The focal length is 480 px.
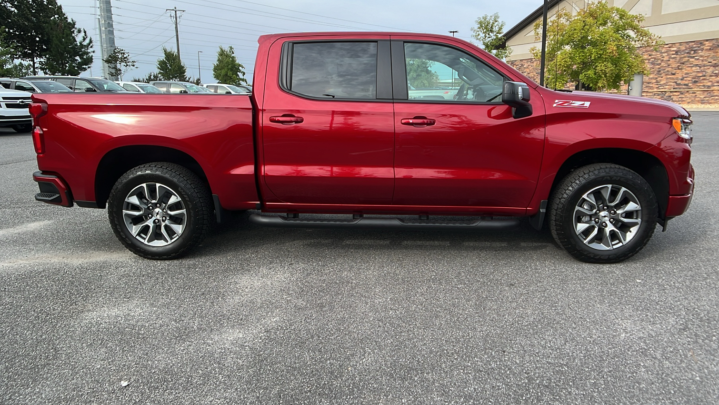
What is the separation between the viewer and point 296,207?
4.10 meters

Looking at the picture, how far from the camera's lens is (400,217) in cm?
406

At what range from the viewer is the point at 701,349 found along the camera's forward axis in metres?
2.67

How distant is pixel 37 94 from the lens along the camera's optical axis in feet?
12.9

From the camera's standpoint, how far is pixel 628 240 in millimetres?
3896

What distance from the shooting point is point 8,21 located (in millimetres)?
40375

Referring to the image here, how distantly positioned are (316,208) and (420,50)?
1.58 metres

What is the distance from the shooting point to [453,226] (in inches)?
155

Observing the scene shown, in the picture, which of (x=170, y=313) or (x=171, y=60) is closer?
(x=170, y=313)

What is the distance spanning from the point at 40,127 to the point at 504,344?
12.9ft

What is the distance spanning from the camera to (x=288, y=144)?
385 cm

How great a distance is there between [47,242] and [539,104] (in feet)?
15.2

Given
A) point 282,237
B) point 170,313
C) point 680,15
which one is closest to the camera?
point 170,313

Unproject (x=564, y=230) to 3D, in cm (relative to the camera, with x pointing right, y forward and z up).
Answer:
(167, 389, -23)

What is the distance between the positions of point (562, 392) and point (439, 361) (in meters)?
0.61

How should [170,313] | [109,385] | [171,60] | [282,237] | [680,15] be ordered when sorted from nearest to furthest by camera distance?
[109,385], [170,313], [282,237], [680,15], [171,60]

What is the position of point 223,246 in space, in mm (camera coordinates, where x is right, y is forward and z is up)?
(-1271, 4495, -411)

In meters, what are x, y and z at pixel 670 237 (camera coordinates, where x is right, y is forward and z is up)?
(3.04, 4.67, -0.35)

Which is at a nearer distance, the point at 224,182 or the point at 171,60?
the point at 224,182

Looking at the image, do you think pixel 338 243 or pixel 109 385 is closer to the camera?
pixel 109 385

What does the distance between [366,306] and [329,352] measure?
62 centimetres

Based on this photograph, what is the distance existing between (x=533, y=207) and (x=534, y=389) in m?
1.94

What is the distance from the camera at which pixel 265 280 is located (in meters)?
3.69
